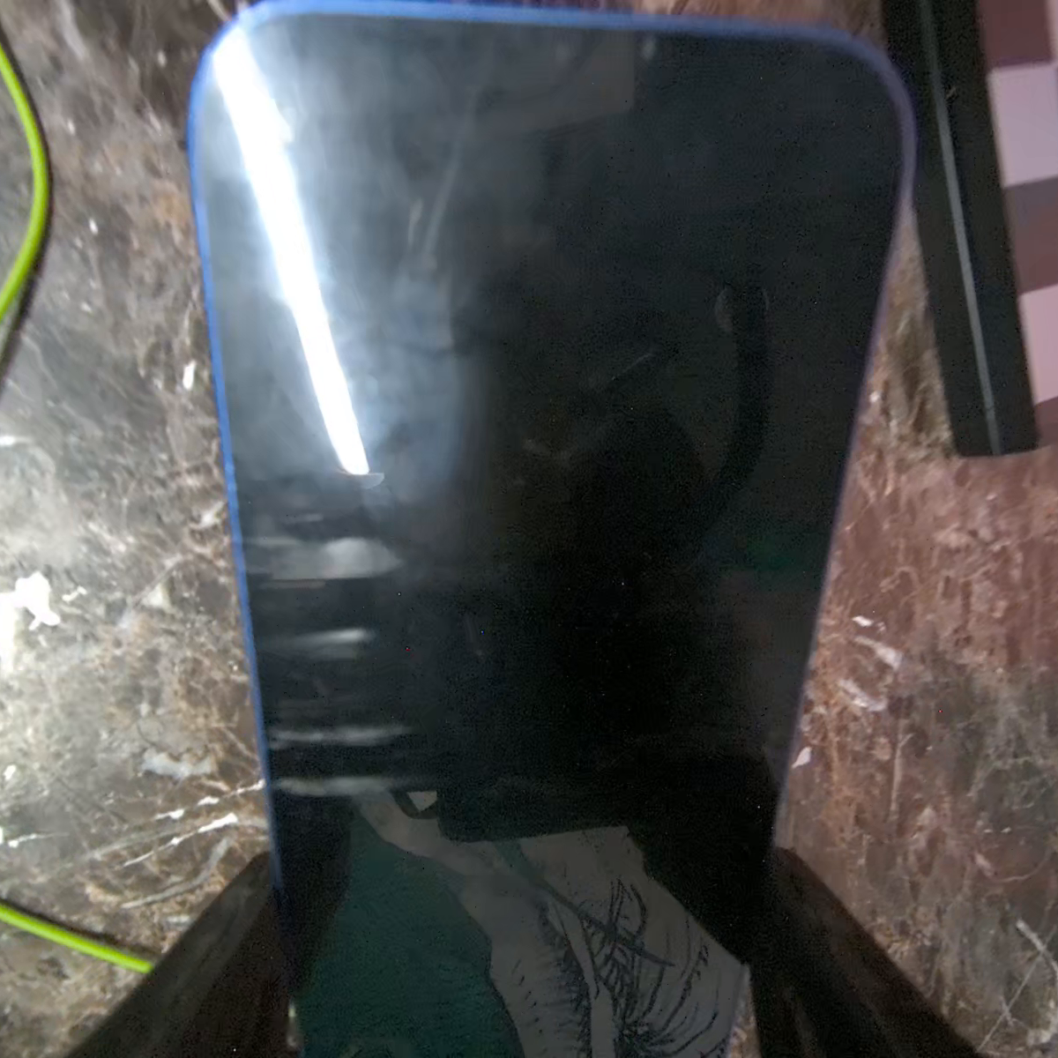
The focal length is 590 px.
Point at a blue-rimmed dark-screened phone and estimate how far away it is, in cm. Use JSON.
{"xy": [547, 226], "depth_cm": 5.8}
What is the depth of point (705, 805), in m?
0.081
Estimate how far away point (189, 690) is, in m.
0.142
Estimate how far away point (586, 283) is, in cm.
6.0
